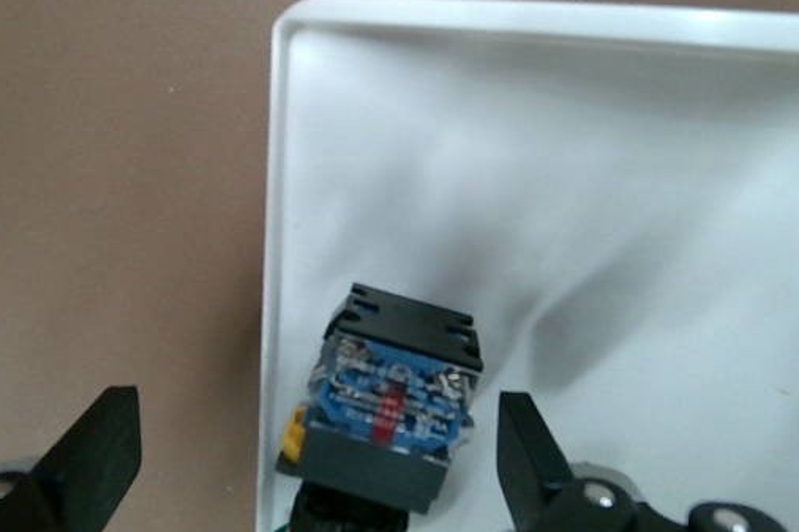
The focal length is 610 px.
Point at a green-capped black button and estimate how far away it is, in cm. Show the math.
Position in the image: (387, 400)
Edge pixels: (295, 409), (447, 468)
Apparent size = √((447 − 295)² + (468 − 409)²) = 163 px
Actual size ≈ 3.9 cm
Depth = focal length × actual size ÷ apparent size = 610 × 3.9 ÷ 163 = 14.6 cm
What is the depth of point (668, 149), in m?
0.209
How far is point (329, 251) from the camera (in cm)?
23.2
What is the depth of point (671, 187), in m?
0.211
